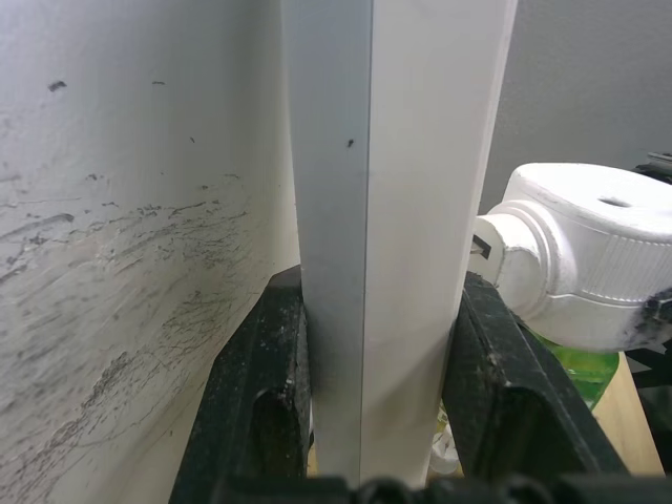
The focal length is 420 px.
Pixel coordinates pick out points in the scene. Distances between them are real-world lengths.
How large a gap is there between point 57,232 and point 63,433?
44 mm

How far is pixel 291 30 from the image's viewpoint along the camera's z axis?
0.055 metres

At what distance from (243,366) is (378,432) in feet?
0.122

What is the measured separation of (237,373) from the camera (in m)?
0.063

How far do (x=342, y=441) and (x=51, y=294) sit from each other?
0.063m

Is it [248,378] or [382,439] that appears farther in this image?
[382,439]

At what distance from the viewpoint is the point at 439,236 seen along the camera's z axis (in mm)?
63

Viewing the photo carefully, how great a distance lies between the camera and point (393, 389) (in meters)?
0.078

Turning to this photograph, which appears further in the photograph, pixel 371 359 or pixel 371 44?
pixel 371 359

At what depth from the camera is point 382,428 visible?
0.278 feet

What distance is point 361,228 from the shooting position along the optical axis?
6.1cm

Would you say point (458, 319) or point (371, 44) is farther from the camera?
point (458, 319)

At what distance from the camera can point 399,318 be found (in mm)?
68

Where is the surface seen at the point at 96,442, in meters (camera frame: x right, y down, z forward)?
(-0.053, 0.043, 0.093)

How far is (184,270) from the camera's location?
0.337ft

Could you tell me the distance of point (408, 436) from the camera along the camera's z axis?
0.089 metres

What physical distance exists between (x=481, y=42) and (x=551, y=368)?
1.89 inches

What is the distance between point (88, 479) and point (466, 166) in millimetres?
104

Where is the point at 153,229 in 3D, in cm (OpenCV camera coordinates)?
(-3.8, -0.5, 8.9)

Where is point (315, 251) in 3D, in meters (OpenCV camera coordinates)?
(-0.003, 0.000, 0.068)
